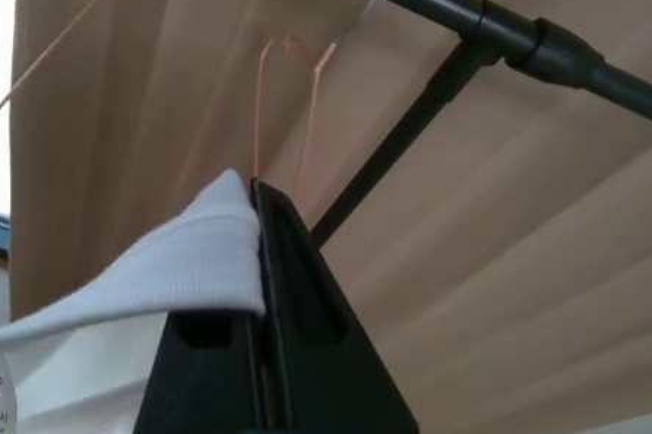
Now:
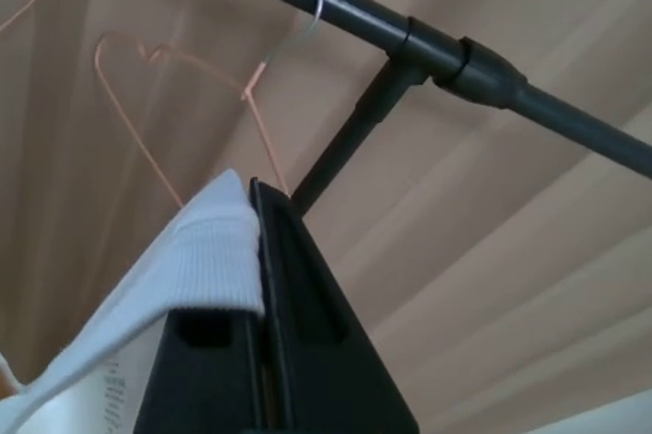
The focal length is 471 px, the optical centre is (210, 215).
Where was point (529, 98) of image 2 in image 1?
[605, 77]
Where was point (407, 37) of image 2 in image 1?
[480, 19]
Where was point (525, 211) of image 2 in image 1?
[601, 195]
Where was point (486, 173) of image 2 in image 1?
[559, 155]
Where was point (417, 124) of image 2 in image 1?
[487, 105]
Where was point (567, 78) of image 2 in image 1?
out of view
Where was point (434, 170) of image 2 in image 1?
[504, 151]
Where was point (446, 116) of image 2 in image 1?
[519, 96]
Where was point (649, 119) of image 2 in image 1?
out of view
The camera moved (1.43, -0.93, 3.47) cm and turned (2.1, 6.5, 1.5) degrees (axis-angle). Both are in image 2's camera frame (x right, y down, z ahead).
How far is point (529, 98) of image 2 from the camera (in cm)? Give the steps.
Same point in image 1: (605, 77)
Lens distortion: small
With the camera's turn undone = (605, 77) rotated by (-2.1, -6.5, -1.5) degrees = (515, 97)
Parallax in x = 515 - 529 = -14 px
Pixels from centre = 515 - 210 = 305 px
Depth = (focal length · move right - pixels from centre · move ahead) / parallax = (471 · 1.43 - 305 · 3.47) / (-14) = (673.53 - 1058.35) / (-14) = -384.82 / (-14) = 27.5 cm
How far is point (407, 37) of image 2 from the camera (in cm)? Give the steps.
Same point in image 1: (480, 19)
Lens distortion: small
With the camera's turn undone = (480, 19) rotated by (-2.1, -6.5, -1.5) degrees = (405, 43)
Parallax in y = 43 - 37 = 6 px, too small to triangulate
Estimated depth ≈ 26.4 cm
